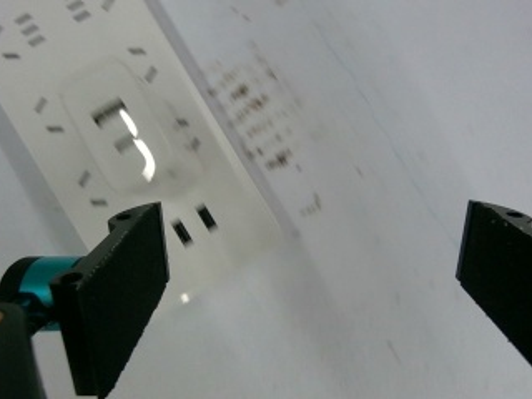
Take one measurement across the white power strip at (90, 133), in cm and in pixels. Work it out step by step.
Real size: about 8.5 cm
Endpoints: (39, 167), (186, 71)
Size in pixels = sqrt((186 - 39)^2 + (167 - 71)^2) = 176 px
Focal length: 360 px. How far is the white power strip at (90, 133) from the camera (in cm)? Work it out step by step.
Distance = focal length * real size / size in pixels = 360 * 8.5 / 176 = 17.4 cm
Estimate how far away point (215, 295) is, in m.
0.205
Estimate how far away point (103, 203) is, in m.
0.175
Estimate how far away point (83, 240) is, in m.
0.174
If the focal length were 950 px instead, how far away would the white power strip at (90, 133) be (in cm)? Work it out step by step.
Distance = focal length * real size / size in pixels = 950 * 8.5 / 176 = 45.9 cm
